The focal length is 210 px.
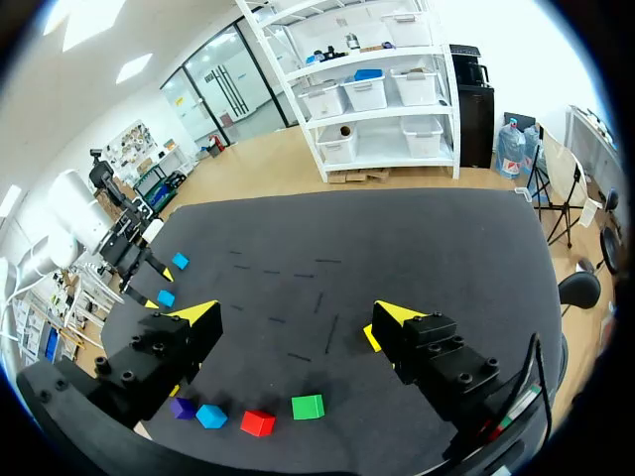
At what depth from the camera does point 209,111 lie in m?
3.584

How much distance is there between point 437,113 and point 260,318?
144.2cm

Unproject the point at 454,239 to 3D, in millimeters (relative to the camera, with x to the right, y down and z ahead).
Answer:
(239, 13, 269)

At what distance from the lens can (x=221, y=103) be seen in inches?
134.30

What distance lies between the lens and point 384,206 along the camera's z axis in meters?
0.374

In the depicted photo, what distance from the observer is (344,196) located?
0.436 m

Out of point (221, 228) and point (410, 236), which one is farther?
point (221, 228)

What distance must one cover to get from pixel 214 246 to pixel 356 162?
1377 millimetres

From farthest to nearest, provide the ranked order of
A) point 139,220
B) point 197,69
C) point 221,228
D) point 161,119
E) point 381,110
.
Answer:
point 161,119 > point 197,69 > point 139,220 > point 381,110 > point 221,228

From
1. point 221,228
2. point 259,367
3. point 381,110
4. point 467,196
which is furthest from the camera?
point 381,110

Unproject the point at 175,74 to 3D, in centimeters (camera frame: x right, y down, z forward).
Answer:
(-283.9, -345.5, 297.8)

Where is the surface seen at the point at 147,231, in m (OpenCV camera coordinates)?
(-1.951, 0.006, 2.087)

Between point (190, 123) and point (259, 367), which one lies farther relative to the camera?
point (190, 123)

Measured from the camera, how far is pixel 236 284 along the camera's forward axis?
0.384 m

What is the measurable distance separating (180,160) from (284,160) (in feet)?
10.242

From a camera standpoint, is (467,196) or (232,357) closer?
(232,357)

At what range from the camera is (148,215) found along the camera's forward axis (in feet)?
10.076

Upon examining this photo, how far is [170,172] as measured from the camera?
3.868m

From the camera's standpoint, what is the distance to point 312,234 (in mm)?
399

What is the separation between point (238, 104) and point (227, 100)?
270mm

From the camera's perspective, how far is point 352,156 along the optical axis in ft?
5.099

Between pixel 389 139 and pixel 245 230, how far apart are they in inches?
64.80

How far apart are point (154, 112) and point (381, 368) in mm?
5492
